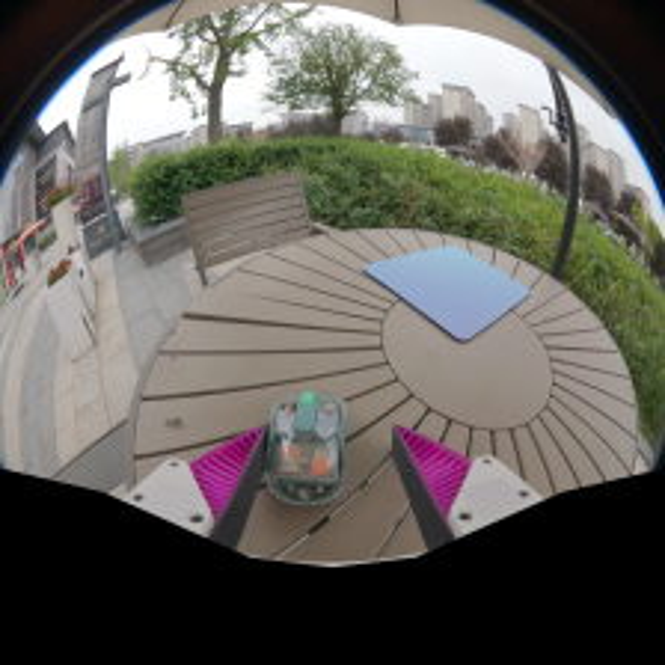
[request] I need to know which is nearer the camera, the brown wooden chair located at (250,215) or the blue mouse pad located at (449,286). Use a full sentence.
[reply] Of the brown wooden chair located at (250,215) and the blue mouse pad located at (449,286), the lower depth value goes to the blue mouse pad.
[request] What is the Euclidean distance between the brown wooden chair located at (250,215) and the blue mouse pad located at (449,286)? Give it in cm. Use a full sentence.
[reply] In the real scene, the brown wooden chair located at (250,215) and the blue mouse pad located at (449,286) are separated by 77.6 centimeters, point to point.
